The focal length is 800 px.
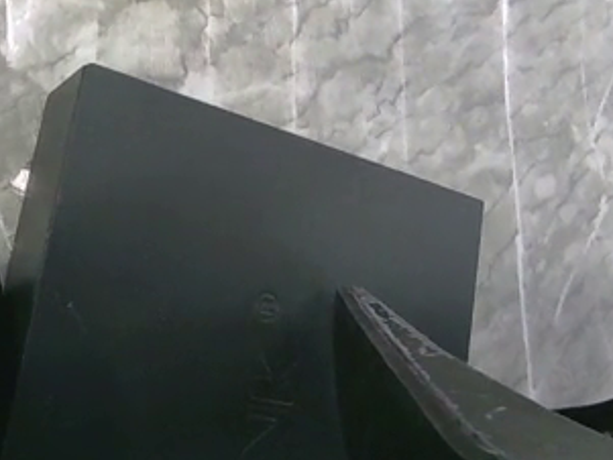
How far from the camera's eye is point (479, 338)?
22.1cm

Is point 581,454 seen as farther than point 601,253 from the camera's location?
No

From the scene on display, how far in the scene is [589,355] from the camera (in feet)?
0.80

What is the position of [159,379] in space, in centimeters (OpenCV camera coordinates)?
(-2.6, 2.6, 13.8)

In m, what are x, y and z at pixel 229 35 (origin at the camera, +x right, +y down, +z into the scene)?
(-0.018, -0.046, 0.186)

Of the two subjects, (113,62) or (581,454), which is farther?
(113,62)

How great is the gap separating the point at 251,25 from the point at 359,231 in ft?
0.20

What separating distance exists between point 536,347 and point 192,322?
0.12 metres

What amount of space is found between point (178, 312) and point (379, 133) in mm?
89

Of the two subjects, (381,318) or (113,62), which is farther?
(113,62)

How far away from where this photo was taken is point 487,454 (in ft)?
0.25

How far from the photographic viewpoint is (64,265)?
0.13 metres

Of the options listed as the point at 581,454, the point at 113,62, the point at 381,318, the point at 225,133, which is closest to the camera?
the point at 581,454

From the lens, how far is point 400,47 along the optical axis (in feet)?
0.71

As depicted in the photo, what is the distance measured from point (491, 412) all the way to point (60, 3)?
0.12 m

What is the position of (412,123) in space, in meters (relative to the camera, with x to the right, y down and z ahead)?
(0.028, -0.029, 0.216)

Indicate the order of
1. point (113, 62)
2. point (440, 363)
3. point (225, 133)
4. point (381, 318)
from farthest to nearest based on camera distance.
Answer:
1. point (113, 62)
2. point (225, 133)
3. point (381, 318)
4. point (440, 363)

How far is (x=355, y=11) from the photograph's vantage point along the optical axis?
0.684 feet

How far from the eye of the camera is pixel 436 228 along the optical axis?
0.18 meters

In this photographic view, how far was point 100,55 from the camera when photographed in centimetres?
16.7

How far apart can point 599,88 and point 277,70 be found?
120 millimetres

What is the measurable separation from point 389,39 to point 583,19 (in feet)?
0.27

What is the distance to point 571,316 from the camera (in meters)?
0.24
